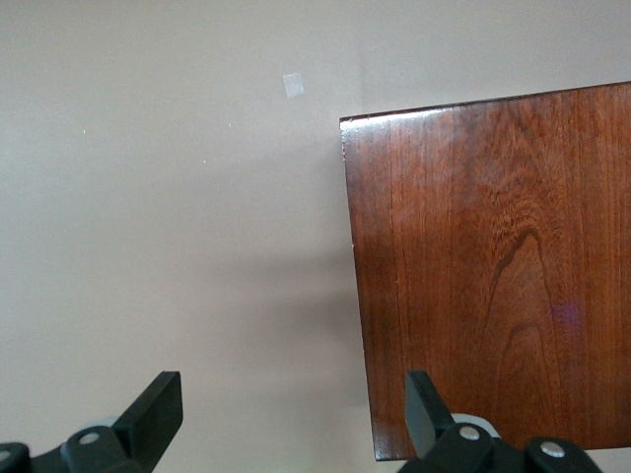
<question>Need depth of the brown table cover at pixel (493, 276) from the camera. Measure in millimetres. Roughly is fine. Return JSON.</question>
<answer>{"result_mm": 347}</answer>
<question>I'd like the distance from the camera to point (322, 46). Measure in millimetres. Roughly is fine. Return JSON.</question>
<answer>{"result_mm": 514}</answer>
<question>Determine whether point (591, 359) is located at a distance greater than 200mm from the camera. Return JSON.</question>
<answer>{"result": true}</answer>
